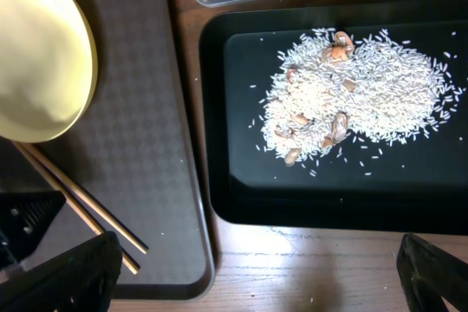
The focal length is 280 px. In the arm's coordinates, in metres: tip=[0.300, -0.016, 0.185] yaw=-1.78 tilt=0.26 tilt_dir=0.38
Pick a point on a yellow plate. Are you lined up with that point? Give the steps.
Yellow plate: at (37, 42)
Spot straight below the gripper: (285, 150)
Offset right in the picture ≈ -0.264 m
Offset up in the picture ≈ 0.109 m
Picture right, in the arm's axes = (cos(yaw), sin(yaw)) = (cos(-1.78), sin(-1.78)) = (-0.208, -0.978)
Picture up, in the arm's axes = (-sin(yaw), cos(yaw)) = (0.978, -0.208)
Move = offset right × picture right + offset up × picture up = -0.264 × (-0.208, -0.978) + 0.109 × (0.978, -0.208) = (0.162, 0.236) m
Target = tip + move = (0.300, -0.016) + (0.162, 0.236) = (0.462, 0.220) m
Distance to move = √(0.162² + 0.236²) = 0.286 m
Lined up (within 0.02 m)? 0.286 ≥ 0.02, so no
